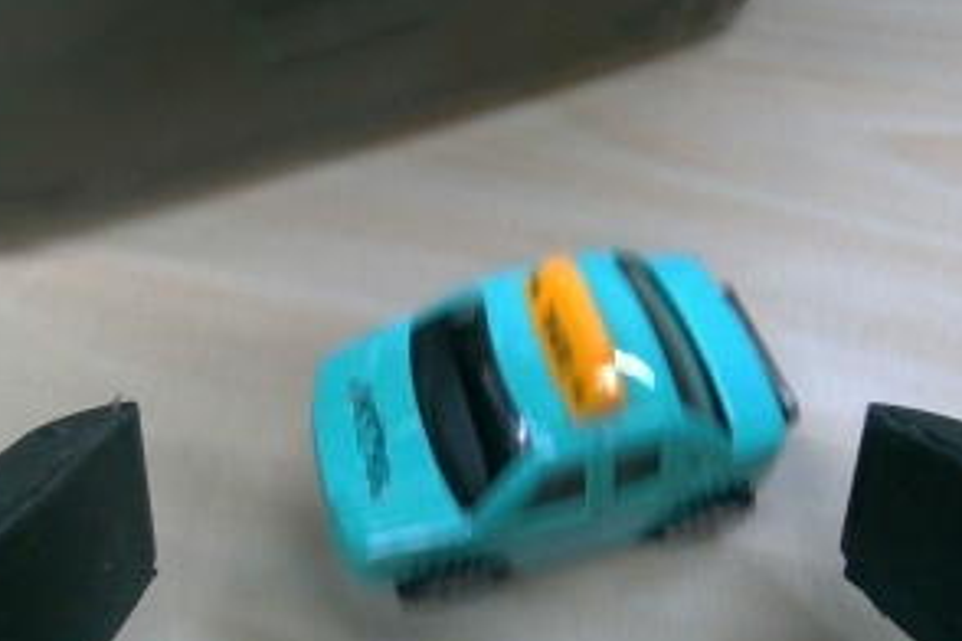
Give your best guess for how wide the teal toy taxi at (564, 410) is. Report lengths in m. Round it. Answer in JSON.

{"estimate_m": 0.04}

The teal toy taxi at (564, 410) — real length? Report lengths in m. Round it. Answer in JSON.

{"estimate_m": 0.06}

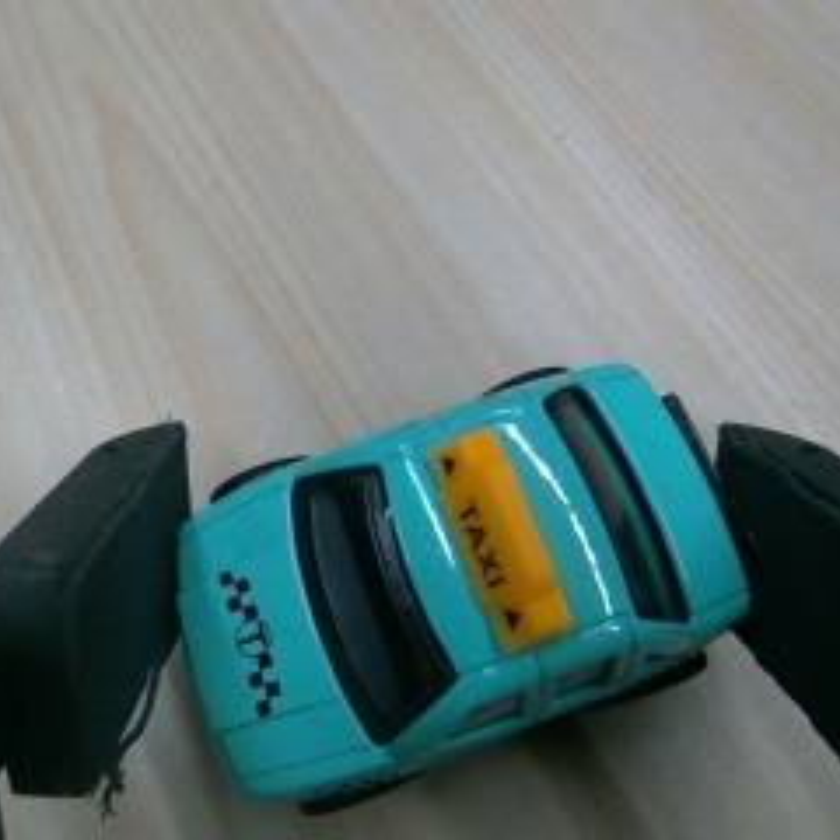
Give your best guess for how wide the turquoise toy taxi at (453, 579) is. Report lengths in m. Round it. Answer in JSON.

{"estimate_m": 0.03}

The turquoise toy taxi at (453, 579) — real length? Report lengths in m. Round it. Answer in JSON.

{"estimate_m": 0.05}

